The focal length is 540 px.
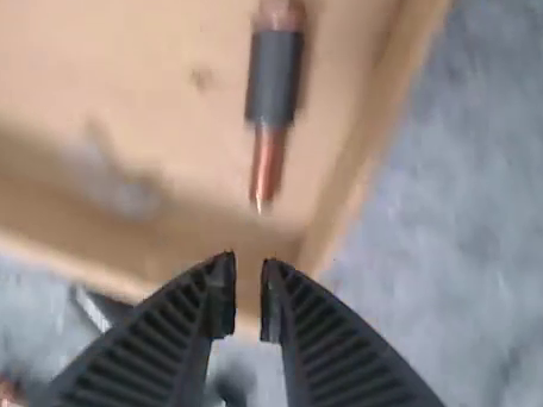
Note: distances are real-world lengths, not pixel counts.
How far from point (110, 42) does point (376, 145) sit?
10.4cm

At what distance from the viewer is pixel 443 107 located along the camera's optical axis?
189 mm

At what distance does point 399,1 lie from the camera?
17.9 cm

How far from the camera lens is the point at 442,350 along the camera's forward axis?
21.3cm

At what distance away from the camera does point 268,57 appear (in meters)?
0.177

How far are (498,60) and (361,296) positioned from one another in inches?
3.90

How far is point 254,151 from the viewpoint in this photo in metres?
0.196

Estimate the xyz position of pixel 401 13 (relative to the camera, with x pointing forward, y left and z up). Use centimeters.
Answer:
(17.8, -4.3, 6.3)

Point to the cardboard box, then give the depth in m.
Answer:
(98, 31), 0.192 m

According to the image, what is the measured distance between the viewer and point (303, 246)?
20.3 cm

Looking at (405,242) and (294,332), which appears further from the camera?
(405,242)

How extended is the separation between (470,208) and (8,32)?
18.0cm

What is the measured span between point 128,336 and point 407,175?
127 millimetres

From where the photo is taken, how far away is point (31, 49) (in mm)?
196

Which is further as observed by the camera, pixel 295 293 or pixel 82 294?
pixel 82 294

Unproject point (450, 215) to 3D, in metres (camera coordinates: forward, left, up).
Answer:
(0.199, -0.066, -0.005)

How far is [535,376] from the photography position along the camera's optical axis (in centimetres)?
21.2
